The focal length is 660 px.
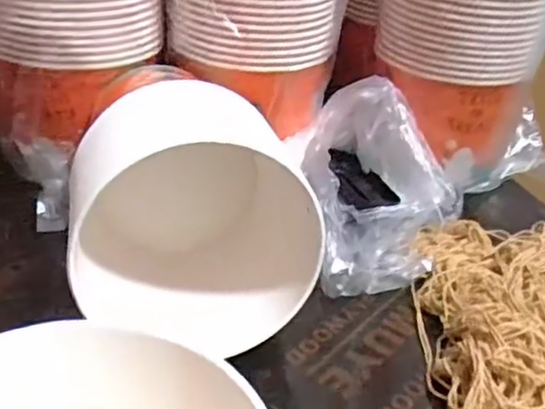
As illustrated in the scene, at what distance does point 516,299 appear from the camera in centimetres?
51.8

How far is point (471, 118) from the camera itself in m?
0.660

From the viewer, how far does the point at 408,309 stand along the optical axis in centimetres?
54.5

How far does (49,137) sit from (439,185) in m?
0.380

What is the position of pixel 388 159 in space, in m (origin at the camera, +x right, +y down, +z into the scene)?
(0.122, -0.047, 0.684)

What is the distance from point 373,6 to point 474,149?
0.619 ft

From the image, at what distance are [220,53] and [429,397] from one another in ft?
1.182

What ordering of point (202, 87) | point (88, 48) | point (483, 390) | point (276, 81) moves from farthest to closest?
point (276, 81) > point (88, 48) > point (202, 87) > point (483, 390)

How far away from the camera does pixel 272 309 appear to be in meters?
0.451

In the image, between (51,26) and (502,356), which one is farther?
(51,26)

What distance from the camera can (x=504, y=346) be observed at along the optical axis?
0.445 meters

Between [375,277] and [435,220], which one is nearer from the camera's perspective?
[375,277]

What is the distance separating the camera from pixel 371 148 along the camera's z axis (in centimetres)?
69.2

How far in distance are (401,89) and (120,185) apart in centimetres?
31.1

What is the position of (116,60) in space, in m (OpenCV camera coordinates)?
(-0.141, -0.130, 0.600)

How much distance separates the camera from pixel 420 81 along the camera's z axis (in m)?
0.656

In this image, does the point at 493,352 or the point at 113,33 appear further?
the point at 113,33

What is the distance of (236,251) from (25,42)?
0.847 feet

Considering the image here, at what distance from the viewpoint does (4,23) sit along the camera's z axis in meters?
0.579

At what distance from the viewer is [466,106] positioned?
0.649m

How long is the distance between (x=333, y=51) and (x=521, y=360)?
0.370m

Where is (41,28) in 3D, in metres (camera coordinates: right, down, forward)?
(-0.198, -0.150, 0.571)

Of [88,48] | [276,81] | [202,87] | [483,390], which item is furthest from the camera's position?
[276,81]
